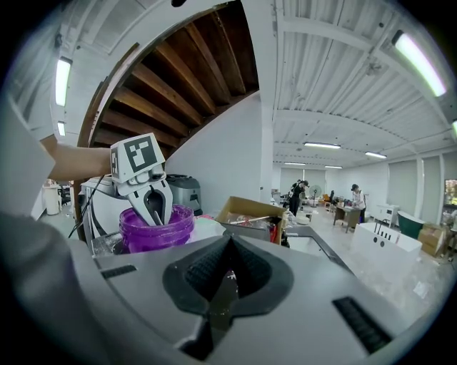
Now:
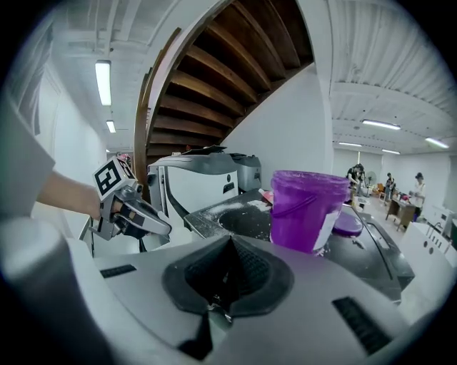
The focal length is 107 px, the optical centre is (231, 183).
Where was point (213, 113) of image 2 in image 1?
[156, 132]
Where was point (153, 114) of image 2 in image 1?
[95, 128]
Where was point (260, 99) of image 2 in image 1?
[204, 122]
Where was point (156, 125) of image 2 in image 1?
[96, 140]
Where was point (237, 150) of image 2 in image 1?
[179, 170]
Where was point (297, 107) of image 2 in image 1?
[237, 131]
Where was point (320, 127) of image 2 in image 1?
[256, 151]
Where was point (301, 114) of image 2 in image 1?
[240, 138]
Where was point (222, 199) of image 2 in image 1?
hidden
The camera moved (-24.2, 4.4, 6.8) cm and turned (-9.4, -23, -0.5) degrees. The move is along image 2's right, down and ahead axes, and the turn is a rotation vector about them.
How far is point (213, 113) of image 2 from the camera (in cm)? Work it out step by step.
Same point in image 1: (156, 132)
Lens distortion: too large to triangulate
Depth: about 136.1 cm
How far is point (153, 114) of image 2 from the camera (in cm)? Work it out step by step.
Same point in image 1: (95, 128)
Lens distortion: too large to triangulate
Depth: about 88.2 cm
